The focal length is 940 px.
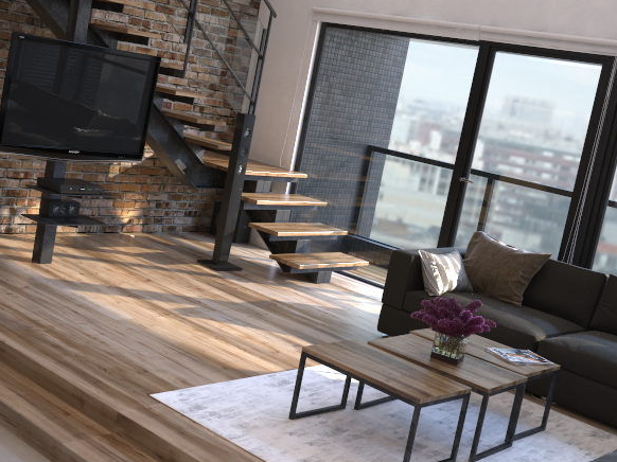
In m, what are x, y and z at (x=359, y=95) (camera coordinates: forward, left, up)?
(7.82, -0.42, 1.12)

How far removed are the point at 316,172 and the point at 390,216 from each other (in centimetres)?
85

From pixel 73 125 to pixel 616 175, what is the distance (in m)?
3.64

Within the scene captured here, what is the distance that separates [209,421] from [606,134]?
3709mm

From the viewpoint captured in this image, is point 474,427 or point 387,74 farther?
point 387,74

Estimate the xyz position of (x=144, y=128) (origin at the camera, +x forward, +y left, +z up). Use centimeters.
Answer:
(649, 114, 72)

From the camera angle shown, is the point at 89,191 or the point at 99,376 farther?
the point at 89,191

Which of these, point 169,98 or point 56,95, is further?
point 169,98

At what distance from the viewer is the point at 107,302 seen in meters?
5.68

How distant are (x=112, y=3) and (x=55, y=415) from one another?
3.19 meters

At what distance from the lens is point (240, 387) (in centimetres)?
466

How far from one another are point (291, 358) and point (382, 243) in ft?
8.37

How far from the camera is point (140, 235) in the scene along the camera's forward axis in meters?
7.87

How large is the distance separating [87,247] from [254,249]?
1.71 meters

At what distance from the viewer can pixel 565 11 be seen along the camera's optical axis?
6.65 meters

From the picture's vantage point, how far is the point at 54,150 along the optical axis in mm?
5959

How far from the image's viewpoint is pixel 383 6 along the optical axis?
7.59m

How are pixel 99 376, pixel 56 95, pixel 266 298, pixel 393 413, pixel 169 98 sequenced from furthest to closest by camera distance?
pixel 169 98 → pixel 266 298 → pixel 56 95 → pixel 393 413 → pixel 99 376

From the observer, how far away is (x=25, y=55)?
5.60 metres

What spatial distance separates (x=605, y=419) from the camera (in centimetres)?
525

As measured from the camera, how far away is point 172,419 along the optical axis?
410cm

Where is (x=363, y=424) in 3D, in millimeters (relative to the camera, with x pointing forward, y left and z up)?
(4511, -252, -910)

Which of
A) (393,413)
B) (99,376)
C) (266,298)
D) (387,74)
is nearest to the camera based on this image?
(99,376)
